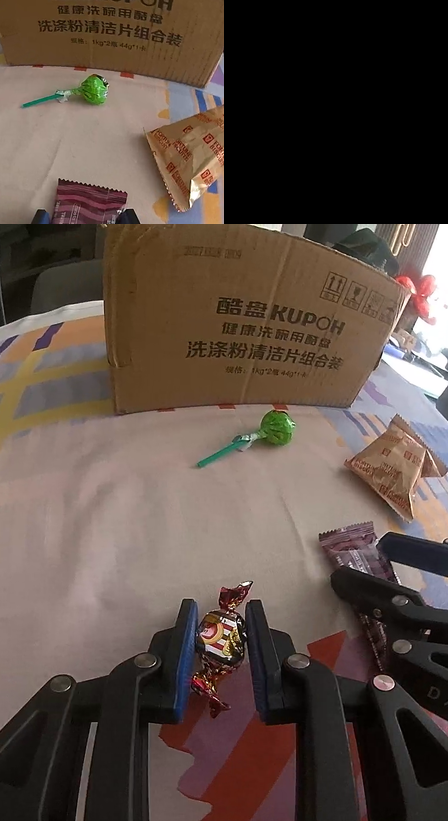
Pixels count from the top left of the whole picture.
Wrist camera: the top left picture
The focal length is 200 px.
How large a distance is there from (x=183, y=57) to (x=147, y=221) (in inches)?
5.93

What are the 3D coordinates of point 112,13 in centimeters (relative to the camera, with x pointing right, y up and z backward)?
(0.3, 8.8, -16.3)

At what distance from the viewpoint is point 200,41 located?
16.9 centimetres

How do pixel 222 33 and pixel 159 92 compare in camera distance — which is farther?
pixel 159 92

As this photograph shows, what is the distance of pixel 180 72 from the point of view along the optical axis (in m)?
0.20

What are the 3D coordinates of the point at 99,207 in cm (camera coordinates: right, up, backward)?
(-0.7, -5.7, -11.1)

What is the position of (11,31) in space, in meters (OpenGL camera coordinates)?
(-0.098, 0.089, -0.180)

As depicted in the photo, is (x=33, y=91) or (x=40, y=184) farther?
(x=33, y=91)

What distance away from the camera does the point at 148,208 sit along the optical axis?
4.75 inches

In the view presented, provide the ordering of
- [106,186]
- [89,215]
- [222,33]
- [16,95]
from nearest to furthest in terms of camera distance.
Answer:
[89,215]
[106,186]
[222,33]
[16,95]

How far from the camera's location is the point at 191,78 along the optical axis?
0.671 feet

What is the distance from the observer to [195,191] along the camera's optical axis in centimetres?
11.9

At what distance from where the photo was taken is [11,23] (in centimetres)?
17.3

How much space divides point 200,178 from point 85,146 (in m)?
0.09

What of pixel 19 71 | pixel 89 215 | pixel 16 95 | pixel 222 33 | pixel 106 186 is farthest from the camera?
pixel 19 71

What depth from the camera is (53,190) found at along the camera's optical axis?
12.3 centimetres

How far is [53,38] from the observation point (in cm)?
18.7

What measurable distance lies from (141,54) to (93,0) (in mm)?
70

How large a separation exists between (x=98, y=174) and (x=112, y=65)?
0.12 meters

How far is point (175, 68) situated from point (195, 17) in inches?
2.40

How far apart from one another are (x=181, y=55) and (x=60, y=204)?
0.552 ft

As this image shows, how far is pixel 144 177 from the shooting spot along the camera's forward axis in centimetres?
13.6

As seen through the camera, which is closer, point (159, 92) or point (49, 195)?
point (49, 195)
